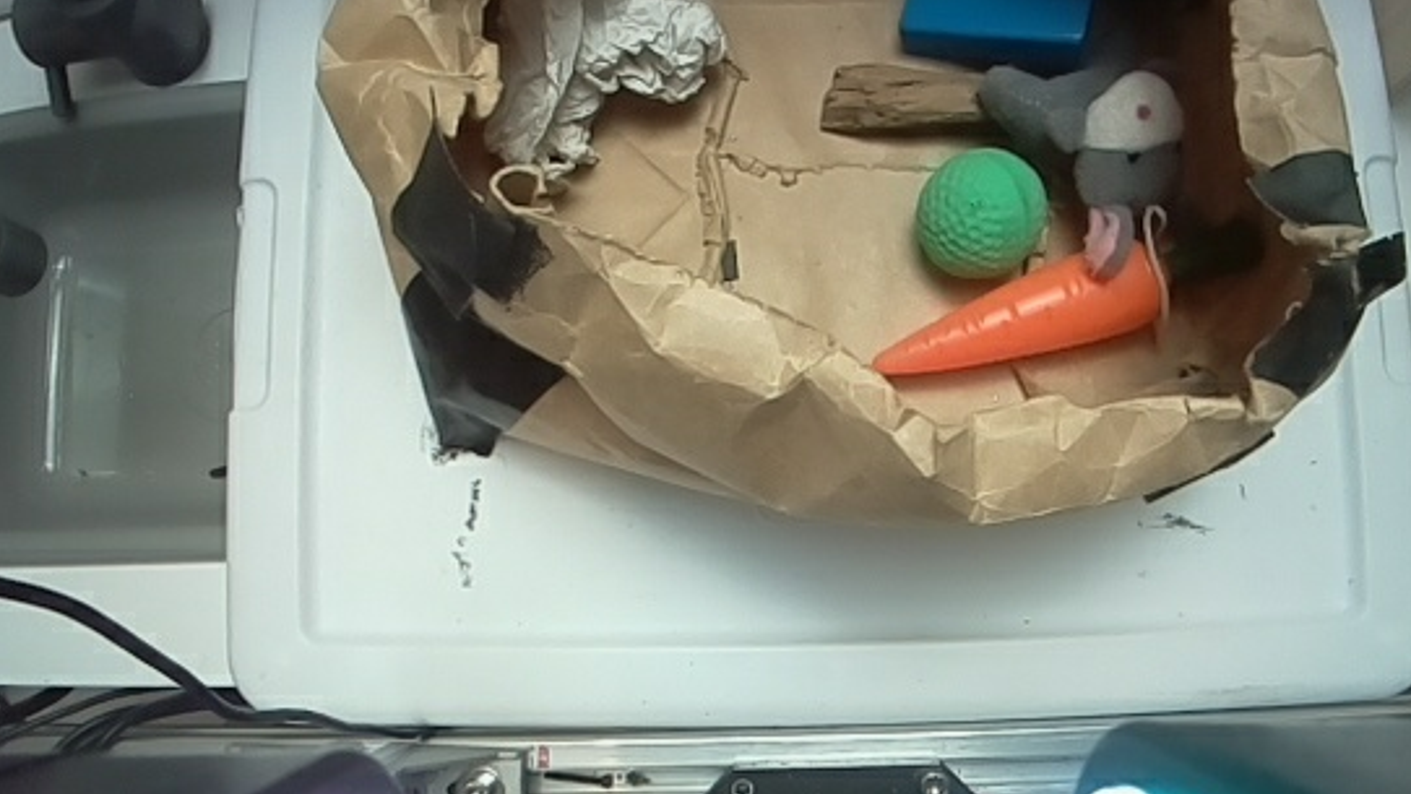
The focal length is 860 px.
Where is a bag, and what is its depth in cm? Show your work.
Pixel: (675, 318)
Endpoints: (370, 192), (1355, 192)
Size in pixels = 1355 - 370 = 985 px
Real size: about 24.0 cm
Depth = focal length * real size / size in pixels = 860 * 24.0 / 985 = 21.0 cm
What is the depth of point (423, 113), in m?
0.200
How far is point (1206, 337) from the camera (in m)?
0.257
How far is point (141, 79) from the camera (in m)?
0.323
